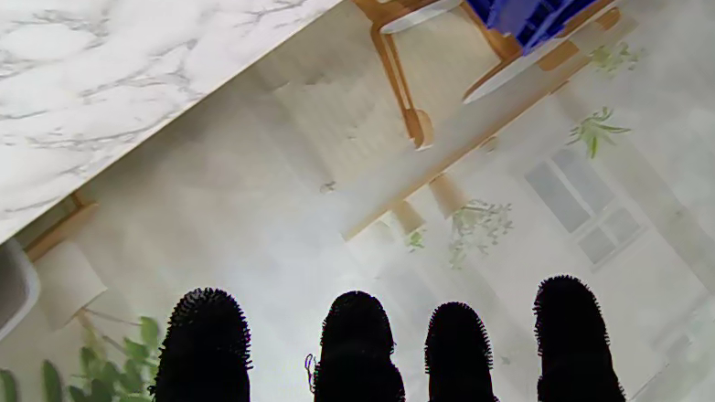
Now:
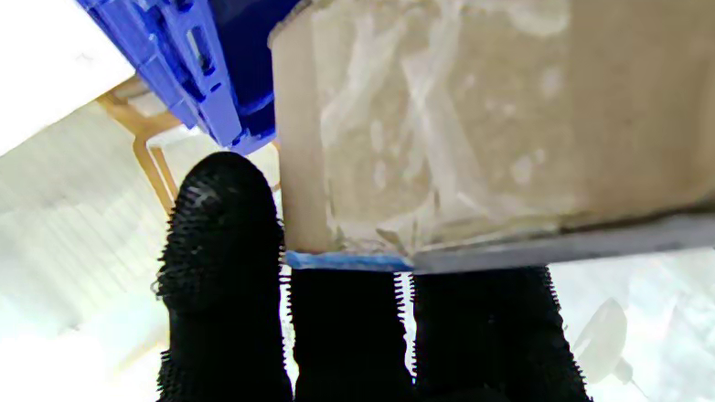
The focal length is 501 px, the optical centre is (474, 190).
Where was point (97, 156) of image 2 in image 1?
[344, 40]
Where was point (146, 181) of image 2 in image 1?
[380, 65]
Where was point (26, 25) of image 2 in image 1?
out of view
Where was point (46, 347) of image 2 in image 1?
[312, 200]
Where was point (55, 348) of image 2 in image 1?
[319, 202]
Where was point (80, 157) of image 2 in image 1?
[332, 40]
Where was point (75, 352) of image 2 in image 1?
[332, 207]
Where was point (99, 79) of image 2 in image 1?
out of view
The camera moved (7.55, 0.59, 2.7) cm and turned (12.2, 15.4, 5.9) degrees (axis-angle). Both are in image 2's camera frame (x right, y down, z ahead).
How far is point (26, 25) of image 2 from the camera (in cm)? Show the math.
Match in image 1: out of view, so can't triangulate
Estimated depth ≈ 29.8 cm
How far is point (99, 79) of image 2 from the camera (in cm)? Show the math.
Match in image 1: out of view, so can't triangulate
Estimated depth ≈ 39.4 cm
